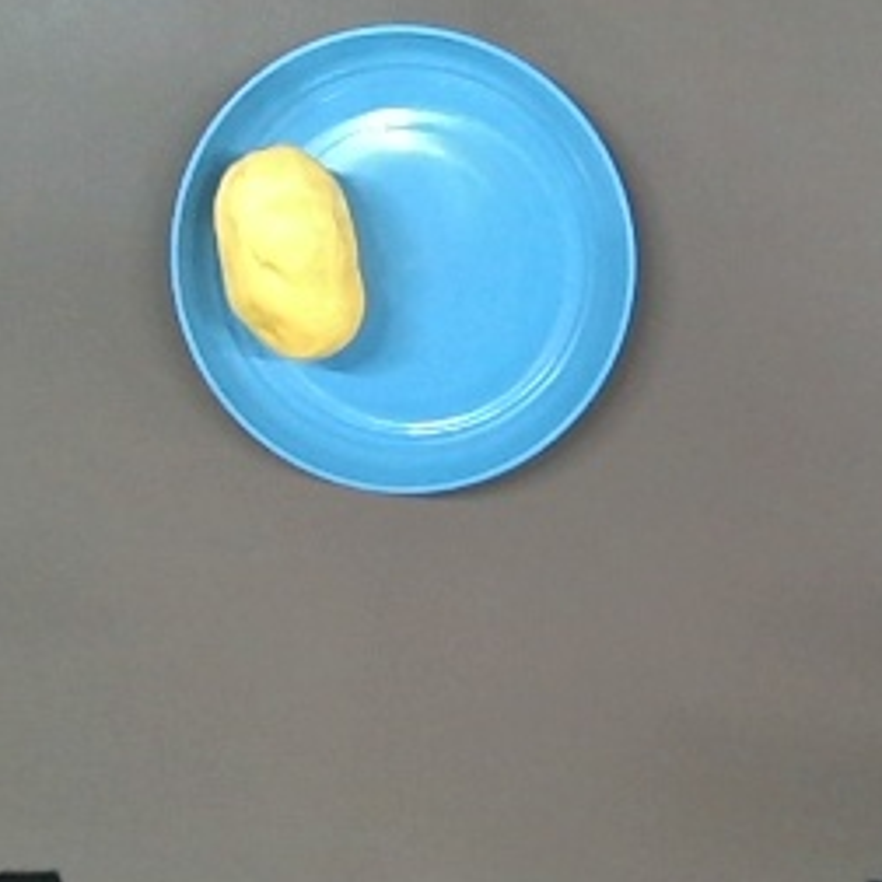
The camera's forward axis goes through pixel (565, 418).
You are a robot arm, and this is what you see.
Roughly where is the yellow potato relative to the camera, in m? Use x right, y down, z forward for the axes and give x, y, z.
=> (-0.112, -0.067, 0.548)
